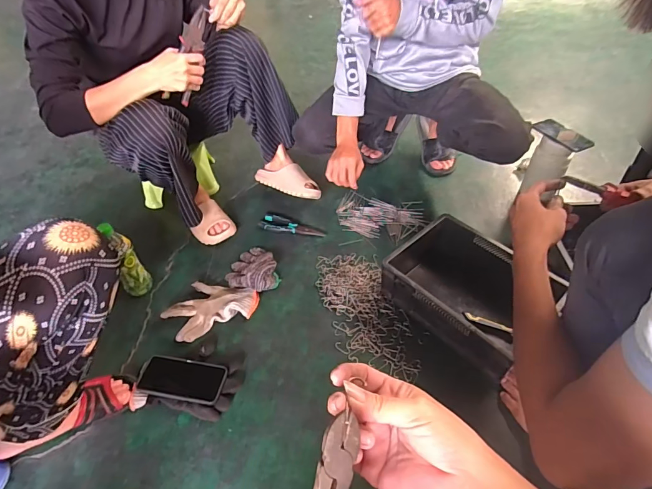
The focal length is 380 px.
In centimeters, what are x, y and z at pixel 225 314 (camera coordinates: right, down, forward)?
(-24.0, 16.8, 91.8)

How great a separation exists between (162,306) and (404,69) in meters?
0.901

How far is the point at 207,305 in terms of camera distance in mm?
924

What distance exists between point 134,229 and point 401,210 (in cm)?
82.9

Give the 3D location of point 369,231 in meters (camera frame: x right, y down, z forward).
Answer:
(0.126, -0.039, 1.113)

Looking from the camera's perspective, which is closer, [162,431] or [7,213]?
[162,431]

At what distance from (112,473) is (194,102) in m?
0.869

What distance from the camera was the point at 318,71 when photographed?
6.005ft

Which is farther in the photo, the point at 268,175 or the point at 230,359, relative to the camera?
the point at 268,175

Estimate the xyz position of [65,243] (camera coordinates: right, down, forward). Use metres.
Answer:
(-0.382, -0.001, 0.564)

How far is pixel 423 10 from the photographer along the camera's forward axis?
923 mm

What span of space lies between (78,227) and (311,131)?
62.8 cm

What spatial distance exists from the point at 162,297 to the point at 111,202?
18.26 inches

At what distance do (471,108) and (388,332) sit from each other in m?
0.587

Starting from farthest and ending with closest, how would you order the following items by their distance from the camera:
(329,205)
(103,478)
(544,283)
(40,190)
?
(40,190)
(329,205)
(103,478)
(544,283)

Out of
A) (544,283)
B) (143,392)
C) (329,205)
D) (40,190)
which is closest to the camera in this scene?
(544,283)

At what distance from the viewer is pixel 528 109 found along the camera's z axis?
5.142 ft

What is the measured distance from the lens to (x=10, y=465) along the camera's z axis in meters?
0.713

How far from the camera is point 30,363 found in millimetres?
592

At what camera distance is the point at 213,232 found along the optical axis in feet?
3.548

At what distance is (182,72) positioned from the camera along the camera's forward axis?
2.567ft

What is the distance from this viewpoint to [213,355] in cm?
85.6

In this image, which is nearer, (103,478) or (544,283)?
(544,283)
